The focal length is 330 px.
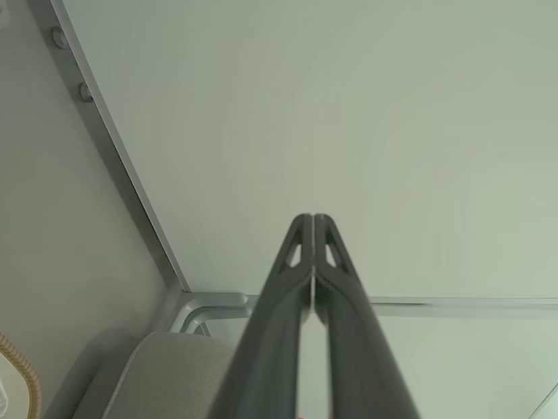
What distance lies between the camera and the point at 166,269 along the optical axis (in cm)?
95.1

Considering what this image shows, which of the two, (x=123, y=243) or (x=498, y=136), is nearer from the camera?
(x=498, y=136)

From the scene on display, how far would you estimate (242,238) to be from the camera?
0.77m

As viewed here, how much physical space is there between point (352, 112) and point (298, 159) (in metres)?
0.13

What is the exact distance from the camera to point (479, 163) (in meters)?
0.56

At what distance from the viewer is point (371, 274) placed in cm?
77.4

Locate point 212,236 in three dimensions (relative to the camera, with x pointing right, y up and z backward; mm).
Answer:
(-153, -62, -776)

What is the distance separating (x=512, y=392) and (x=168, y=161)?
1.18 metres

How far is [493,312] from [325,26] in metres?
0.75

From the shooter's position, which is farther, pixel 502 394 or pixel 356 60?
pixel 502 394

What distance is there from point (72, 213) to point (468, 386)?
1.15 metres

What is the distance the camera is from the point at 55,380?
585 mm

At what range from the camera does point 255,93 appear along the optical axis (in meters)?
0.56

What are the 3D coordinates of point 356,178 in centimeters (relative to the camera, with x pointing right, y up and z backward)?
(15.1, 6.0, -62.7)

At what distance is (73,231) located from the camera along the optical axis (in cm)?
63.8

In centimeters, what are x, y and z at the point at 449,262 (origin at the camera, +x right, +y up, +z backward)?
(38.4, -12.0, -71.3)

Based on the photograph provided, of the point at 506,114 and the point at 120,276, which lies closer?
the point at 506,114

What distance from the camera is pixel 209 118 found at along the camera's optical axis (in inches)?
23.65

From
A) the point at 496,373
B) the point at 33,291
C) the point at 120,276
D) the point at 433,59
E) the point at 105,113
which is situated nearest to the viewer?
the point at 433,59

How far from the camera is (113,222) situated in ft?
2.45

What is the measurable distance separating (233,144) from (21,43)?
371 millimetres

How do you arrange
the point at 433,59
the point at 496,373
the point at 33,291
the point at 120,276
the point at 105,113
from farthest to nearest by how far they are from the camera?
the point at 496,373 → the point at 120,276 → the point at 105,113 → the point at 33,291 → the point at 433,59

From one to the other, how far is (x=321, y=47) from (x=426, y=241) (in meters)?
0.45
